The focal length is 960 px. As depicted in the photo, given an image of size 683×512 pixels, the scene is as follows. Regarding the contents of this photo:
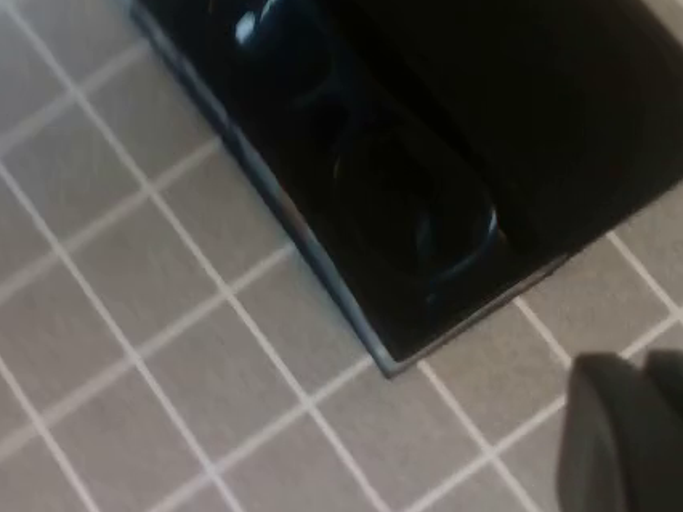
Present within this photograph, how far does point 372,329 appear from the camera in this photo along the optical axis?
29.8 cm

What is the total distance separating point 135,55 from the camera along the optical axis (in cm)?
34.8

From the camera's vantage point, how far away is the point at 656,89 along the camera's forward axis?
31.3 centimetres

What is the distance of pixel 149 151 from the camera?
341 mm

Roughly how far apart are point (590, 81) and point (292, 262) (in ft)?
0.37

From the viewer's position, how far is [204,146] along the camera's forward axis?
0.34 m

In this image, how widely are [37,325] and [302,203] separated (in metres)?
0.10

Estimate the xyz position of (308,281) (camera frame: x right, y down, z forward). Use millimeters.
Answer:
(-11, 9, 332)

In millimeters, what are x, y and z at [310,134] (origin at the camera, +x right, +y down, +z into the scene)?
(-10, -40, 313)

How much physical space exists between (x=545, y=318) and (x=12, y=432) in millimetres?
183

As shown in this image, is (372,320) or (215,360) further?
(215,360)

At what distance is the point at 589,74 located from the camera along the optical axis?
1.032 feet

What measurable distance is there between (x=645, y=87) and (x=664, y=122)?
0.01 m

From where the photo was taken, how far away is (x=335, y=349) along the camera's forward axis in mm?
328

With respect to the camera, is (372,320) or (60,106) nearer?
(372,320)

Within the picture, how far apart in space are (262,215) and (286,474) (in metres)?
0.09

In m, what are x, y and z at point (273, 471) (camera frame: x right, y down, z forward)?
(-0.023, 0.071, 0.318)

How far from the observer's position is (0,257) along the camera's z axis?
33.1cm

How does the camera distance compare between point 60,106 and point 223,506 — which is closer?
point 223,506

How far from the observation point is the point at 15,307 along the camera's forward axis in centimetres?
32.8

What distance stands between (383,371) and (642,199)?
0.10 metres
